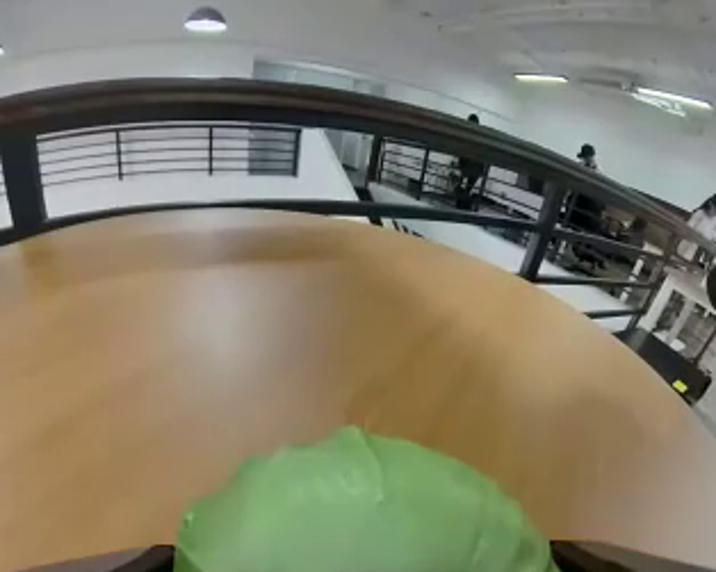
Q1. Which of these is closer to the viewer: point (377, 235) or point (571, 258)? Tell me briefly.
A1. The closer one is point (377, 235).

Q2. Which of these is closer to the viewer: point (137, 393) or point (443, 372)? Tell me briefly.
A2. The closer one is point (137, 393).

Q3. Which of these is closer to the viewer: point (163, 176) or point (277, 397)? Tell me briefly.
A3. The closer one is point (277, 397).

